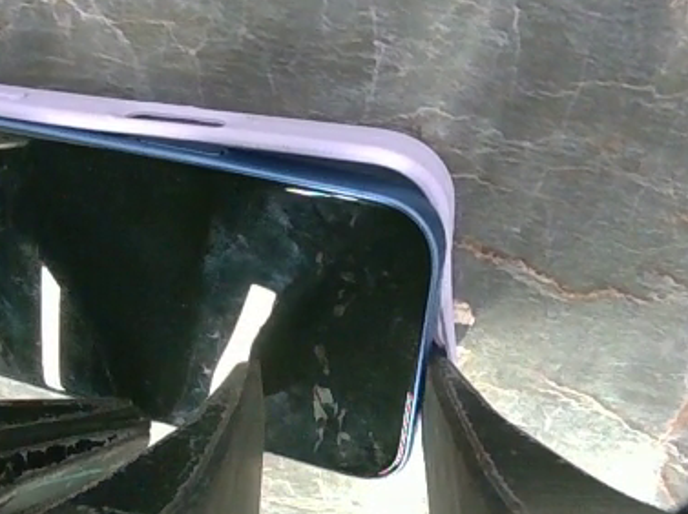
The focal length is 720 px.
Prompt: I want to know how far point (482, 84) is from the camera. (Unit: inches) Roughly is fine.
Response: 5 in

Prompt: What's the depth to point (50, 409) in inches? Roughly is fine.
Response: 6 in

Prompt: Quick one: depth of point (4, 239) in inches? Roughly is fine.
Response: 6 in

Prompt: point (198, 163) further than 3 in from cam
Response: yes

